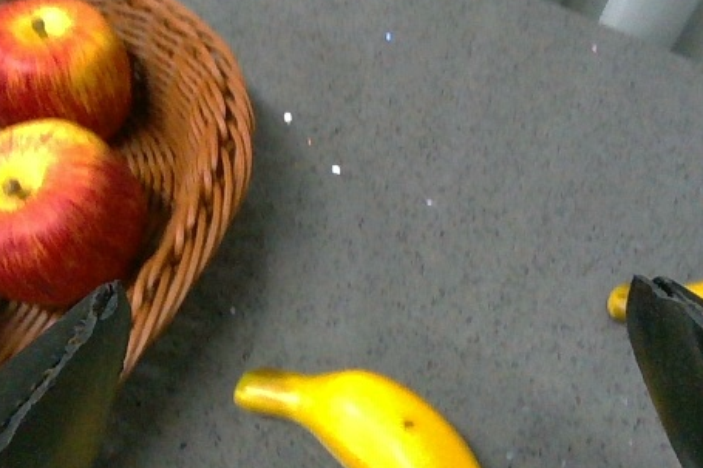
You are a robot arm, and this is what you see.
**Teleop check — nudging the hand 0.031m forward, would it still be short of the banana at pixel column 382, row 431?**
yes

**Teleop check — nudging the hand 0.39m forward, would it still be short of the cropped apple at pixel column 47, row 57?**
no

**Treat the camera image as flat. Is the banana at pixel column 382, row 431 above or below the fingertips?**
below

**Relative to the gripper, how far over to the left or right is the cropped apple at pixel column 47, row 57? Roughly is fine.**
left 12cm

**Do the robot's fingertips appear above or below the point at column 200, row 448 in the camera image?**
above

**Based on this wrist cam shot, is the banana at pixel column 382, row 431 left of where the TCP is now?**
no

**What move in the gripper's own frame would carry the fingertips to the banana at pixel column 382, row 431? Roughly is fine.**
right 2cm; down 12cm; forward 6cm

